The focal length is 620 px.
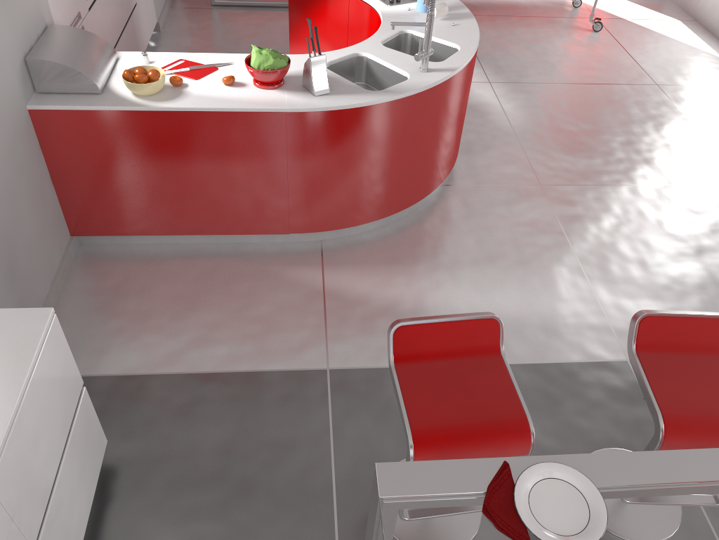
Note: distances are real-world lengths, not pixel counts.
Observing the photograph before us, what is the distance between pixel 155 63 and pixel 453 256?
1.94m

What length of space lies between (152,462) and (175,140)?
152 cm

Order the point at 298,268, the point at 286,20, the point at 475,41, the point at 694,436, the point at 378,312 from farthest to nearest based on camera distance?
the point at 286,20, the point at 475,41, the point at 298,268, the point at 378,312, the point at 694,436

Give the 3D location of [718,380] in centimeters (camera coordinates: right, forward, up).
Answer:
(121, 210, -37)

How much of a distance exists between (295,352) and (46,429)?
129cm

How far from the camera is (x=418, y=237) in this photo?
373cm

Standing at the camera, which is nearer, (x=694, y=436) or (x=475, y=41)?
(x=694, y=436)

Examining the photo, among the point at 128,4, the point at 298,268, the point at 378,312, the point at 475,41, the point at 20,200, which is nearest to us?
the point at 20,200

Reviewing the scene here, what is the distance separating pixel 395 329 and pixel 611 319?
5.75ft

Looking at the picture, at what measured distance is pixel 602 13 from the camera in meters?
6.65

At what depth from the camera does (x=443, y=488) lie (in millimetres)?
1479

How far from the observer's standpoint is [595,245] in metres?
3.77

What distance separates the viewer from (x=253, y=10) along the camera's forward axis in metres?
6.19

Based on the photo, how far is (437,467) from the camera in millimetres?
1518

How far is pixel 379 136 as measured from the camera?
10.7ft

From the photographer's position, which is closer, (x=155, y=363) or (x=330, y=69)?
(x=155, y=363)

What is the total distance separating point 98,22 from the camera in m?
3.97

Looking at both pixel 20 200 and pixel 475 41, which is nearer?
pixel 20 200

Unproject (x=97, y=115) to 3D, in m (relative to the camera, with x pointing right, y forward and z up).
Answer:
(-1.25, 2.96, 0.73)

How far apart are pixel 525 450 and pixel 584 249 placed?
6.84 ft

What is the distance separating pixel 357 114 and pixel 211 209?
95 cm

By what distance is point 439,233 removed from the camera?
149 inches

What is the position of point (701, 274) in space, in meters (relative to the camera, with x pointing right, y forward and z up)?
(1.99, 3.62, -0.03)
